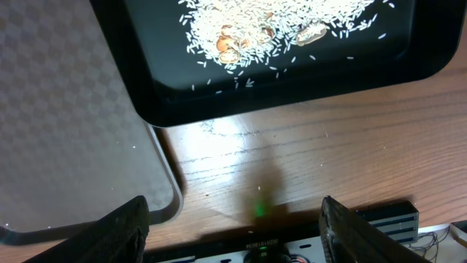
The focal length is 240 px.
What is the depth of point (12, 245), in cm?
33.9
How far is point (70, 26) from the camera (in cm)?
21.7
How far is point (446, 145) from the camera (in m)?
0.27
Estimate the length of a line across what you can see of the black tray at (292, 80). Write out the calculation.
True span: about 27.3 cm
Edges: (116, 63), (446, 63)
Span in pixels = 446 - 116 = 330 px
